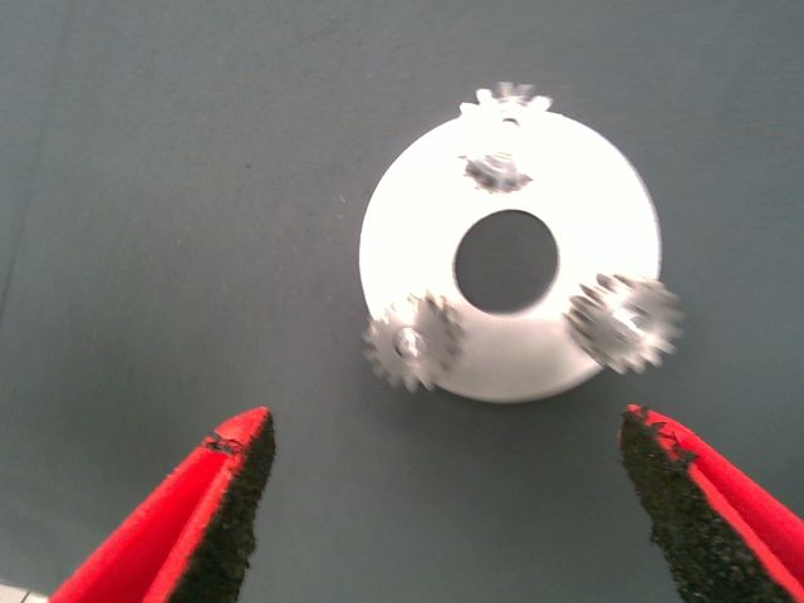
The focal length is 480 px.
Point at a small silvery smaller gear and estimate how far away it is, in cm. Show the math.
Location: (498, 122)
Edge pixels: (484, 186), (511, 85)
Span in pixels = √((511 - 484)² + (186 - 85)²) = 105 px
True span ≈ 4.7 cm
Distance = focal length × true span / span in pixels = 480 × 4.7 / 105 = 21.5 cm
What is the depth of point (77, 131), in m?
0.227
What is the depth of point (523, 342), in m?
0.231
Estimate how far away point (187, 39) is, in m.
0.217
